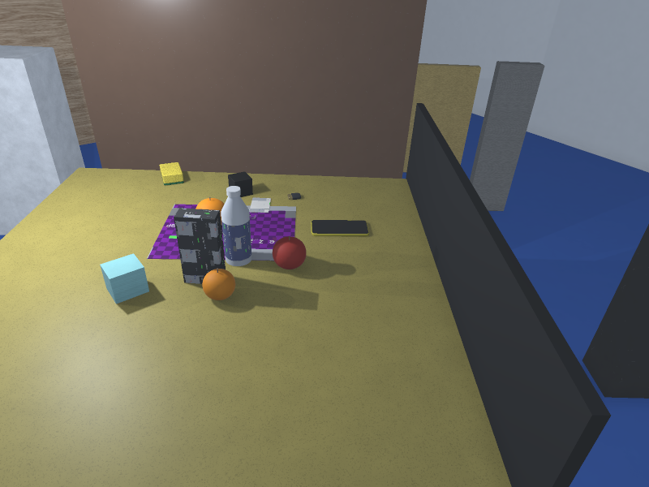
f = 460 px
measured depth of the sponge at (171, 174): 1.42 m.
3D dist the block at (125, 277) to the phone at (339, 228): 0.54 m.
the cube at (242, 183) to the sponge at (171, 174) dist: 0.24 m.
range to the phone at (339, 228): 1.23 m.
